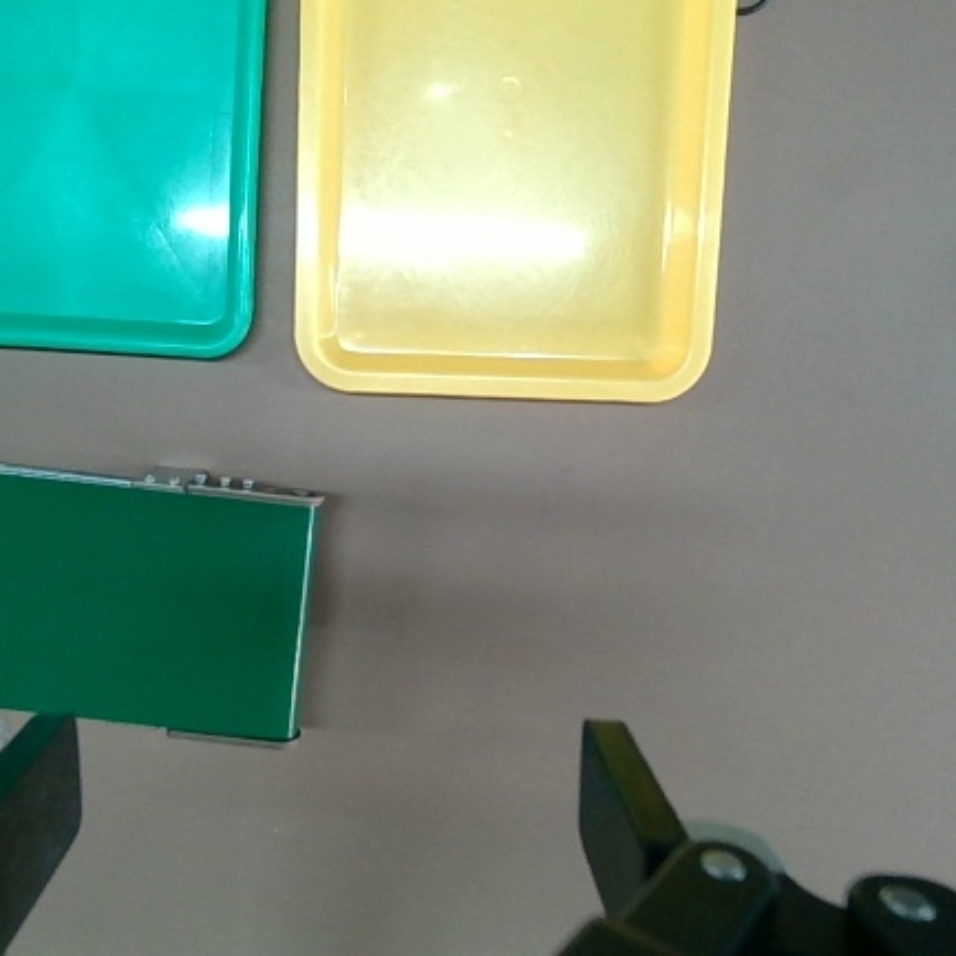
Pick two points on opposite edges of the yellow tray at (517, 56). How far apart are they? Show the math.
Actual size ≈ 26.5 cm
Edge pixels: (302, 141), (723, 149)
Apparent size = √((723 - 302)² + (149 - 141)²) = 421 px
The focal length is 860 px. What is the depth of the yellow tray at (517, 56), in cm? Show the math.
Depth = focal length · actual size / apparent size = 860 · 26.5 / 421 = 54.1 cm
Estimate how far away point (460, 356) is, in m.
0.568
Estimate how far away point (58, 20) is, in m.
0.551
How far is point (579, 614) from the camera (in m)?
0.593
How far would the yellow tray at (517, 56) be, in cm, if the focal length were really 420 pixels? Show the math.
Depth = focal length · actual size / apparent size = 420 · 26.5 / 421 = 26.4 cm
